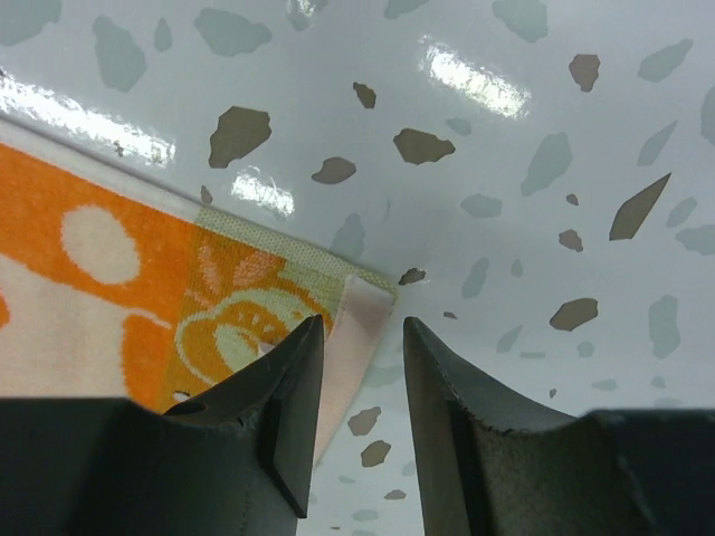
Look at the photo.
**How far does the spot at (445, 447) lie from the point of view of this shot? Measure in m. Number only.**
0.074

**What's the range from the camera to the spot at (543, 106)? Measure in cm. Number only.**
13.4

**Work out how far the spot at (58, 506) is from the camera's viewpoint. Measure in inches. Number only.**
1.2

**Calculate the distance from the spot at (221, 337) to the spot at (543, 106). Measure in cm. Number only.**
14.3

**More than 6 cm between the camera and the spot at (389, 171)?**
Yes.

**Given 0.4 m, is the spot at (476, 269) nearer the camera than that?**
Yes.

